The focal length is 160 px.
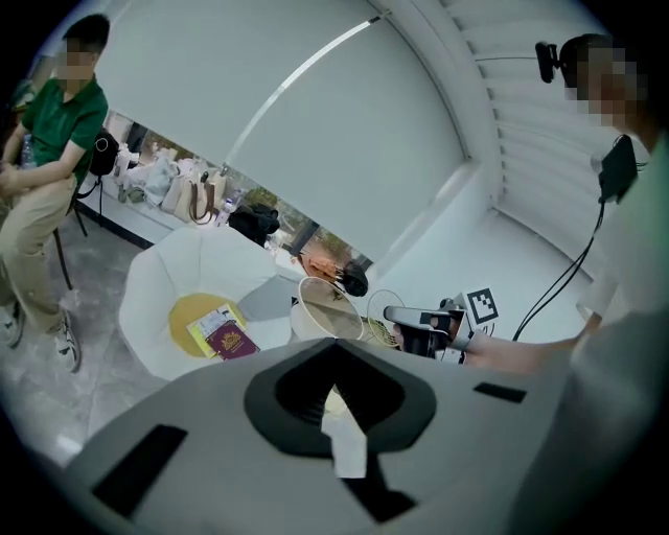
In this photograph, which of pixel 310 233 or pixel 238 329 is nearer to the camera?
pixel 238 329

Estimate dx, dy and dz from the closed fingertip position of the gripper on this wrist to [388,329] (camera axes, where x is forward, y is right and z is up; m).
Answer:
(2.224, 0.872, -0.977)

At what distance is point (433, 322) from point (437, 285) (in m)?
2.323

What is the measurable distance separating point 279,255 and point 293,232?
26.8cm

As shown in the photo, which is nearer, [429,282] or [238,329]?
[238,329]

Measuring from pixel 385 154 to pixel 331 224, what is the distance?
0.752 metres

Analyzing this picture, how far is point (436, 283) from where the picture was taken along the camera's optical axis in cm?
210.0

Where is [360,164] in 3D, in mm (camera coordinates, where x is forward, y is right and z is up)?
(1115, 214, 794)

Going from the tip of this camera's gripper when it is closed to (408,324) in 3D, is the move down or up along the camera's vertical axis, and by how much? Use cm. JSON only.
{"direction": "down", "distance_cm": 4.5}

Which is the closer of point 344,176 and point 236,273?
point 236,273

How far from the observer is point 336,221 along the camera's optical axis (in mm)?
1349

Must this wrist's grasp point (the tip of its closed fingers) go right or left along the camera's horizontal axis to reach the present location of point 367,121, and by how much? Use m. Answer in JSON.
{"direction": "right", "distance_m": 0.247}

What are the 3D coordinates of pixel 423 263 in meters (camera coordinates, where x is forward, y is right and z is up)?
(1.879, 1.174, 0.015)

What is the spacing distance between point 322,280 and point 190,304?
3.153 ft

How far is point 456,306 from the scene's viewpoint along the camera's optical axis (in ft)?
0.739

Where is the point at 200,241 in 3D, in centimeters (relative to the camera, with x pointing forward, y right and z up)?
(66.5, -67.8, 11.8)

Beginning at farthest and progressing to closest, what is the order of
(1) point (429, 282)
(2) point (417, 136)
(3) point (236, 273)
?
(1) point (429, 282), (2) point (417, 136), (3) point (236, 273)

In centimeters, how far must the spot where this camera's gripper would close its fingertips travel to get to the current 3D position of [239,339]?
79.6

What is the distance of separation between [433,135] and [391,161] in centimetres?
57.8

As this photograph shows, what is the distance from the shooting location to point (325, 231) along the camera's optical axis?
4.900 ft

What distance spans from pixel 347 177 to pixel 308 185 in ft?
1.033

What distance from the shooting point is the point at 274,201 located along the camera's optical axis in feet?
4.232

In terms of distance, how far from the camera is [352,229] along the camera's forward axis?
1.461m

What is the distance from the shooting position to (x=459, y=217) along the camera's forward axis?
5.257ft

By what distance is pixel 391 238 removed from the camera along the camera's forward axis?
1.707 metres

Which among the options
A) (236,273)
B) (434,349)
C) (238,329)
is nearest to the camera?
(434,349)

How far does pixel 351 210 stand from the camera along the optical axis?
1.337 metres
